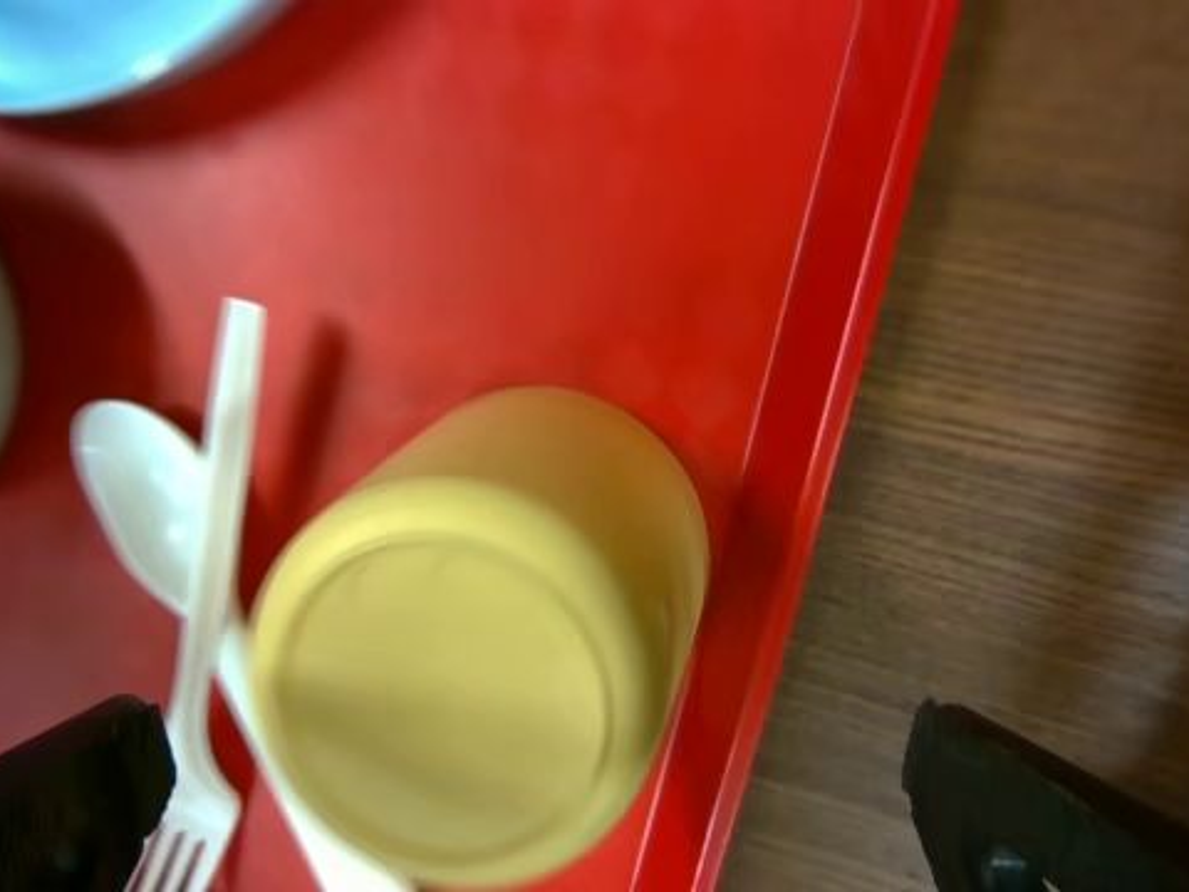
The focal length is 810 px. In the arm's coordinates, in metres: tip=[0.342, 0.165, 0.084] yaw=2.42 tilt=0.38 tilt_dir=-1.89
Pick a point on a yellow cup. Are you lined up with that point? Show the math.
Yellow cup: pixel (481, 598)
Where the gripper would land: (541, 722)
Offset right in the picture ≈ -0.008 m
Offset up in the picture ≈ 0.015 m
Picture right, in the arm's axes = (cos(yaw), sin(yaw)) = (cos(2.42), sin(2.42)) = (-0.751, 0.661)
Picture up, in the arm's axes = (-sin(yaw), cos(yaw)) = (-0.661, -0.751)
Move = offset right × picture right + offset up × picture up = -0.008 × (-0.751, 0.661) + 0.015 × (-0.661, -0.751) = (-0.004, -0.017) m
New position = tip + move = (0.342, 0.165) + (-0.004, -0.017) = (0.338, 0.148) m
Distance to move = √((-0.004)² + (-0.017)²) = 0.017 m
Lined up (within 0.02 m)? 0.017 < 0.02, so yes
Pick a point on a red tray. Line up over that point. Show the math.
Red tray: pixel (521, 194)
Where the gripper would land: (541, 722)
Offset right in the picture ≈ -0.018 m
Offset up in the picture ≈ 0.083 m
Picture right, in the arm's axes = (cos(yaw), sin(yaw)) = (cos(2.42), sin(2.42)) = (-0.751, 0.661)
Picture up, in the arm's axes = (-sin(yaw), cos(yaw)) = (-0.661, -0.751)
Move = offset right × picture right + offset up × picture up = -0.018 × (-0.751, 0.661) + 0.083 × (-0.661, -0.751) = (-0.041, -0.074) m
New position = tip + move = (0.342, 0.165) + (-0.041, -0.074) = (0.301, 0.091) m
Distance to move = √((-0.041)² + (-0.074)²) = 0.085 m
Lined up before the move (within 0.02 m)? 0.085 ≥ 0.02, so no
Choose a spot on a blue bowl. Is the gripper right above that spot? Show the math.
Blue bowl: pixel (3, 58)
Where the gripper would land: (541, 722)
Offset right in the picture ≈ -0.143 m
Offset up in the picture ≈ 0.118 m
Picture right, in the arm's axes = (cos(yaw), sin(yaw)) = (cos(2.42), sin(2.42)) = (-0.751, 0.661)
Picture up, in the arm's axes = (-sin(yaw), cos(yaw)) = (-0.661, -0.751)
Move = offset right × picture right + offset up × picture up = -0.143 × (-0.751, 0.661) + 0.118 × (-0.661, -0.751) = (0.029, -0.183) m
New position = tip + move = (0.342, 0.165) + (0.029, -0.183) = (0.371, -0.018) m
Distance to move = √(0.029² + (-0.183)²) = 0.185 m
Lined up (within 0.02 m)? 0.185 ≥ 0.02, so no
